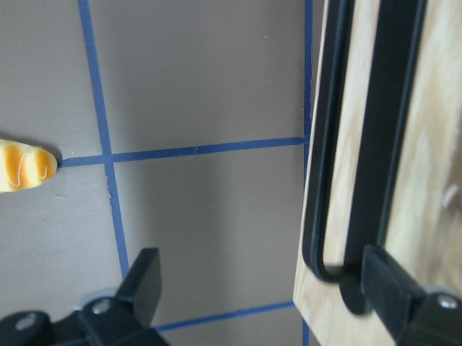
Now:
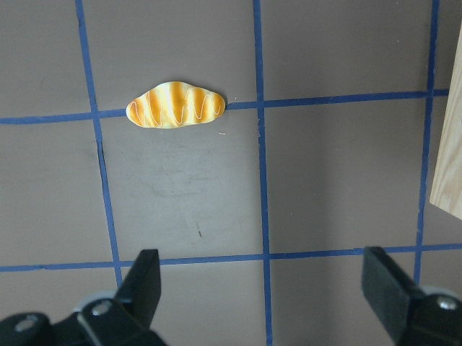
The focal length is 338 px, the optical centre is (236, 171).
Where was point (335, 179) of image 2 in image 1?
[209, 239]
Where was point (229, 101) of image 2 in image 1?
[65, 157]
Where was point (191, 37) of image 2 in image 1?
out of view
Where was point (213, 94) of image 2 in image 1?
[36, 151]
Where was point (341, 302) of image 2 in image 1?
out of view
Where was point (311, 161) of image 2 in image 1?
[179, 222]
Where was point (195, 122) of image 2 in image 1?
[11, 189]
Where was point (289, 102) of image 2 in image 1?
[145, 155]
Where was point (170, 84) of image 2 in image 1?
out of view
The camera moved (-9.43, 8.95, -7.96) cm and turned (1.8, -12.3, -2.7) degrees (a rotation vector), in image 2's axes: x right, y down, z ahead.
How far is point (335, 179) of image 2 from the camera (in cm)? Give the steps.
Match in image 1: (209, 239)
Lens distortion: small
Without the rotation = (209, 239) rotated by (-1.8, 12.3, 2.7) degrees = (278, 251)
Disparity in y = 251 − 179 = 72 px
Pixels from centre = 251 − 171 = 80 px
Depth = (focal length × move down − pixels from centre × move ahead) ÷ disparity = (338 × 8.95 − 80 × (-7.96)) ÷ 72 = (3025.1 − (-636.8)) ÷ 72 = 3661.9 ÷ 72 = 50.9 cm
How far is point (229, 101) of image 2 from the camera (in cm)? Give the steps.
Match in image 1: (65, 157)
Lens distortion: small
Without the rotation = (65, 157) rotated by (-1.8, 12.3, 2.7) degrees = (149, 163)
Disparity in x = 149 − 229 = -80 px
Pixels from centre = 149 − 236 = -87 px
Depth = (focal length × move right − pixels from centre × move ahead) ÷ disparity = (338 × (-9.43) − (-87) × (-7.96)) ÷ (-80) = (-3187.34 − 692.52) ÷ (-80) = -3879.86 ÷ (-80) = 48.5 cm
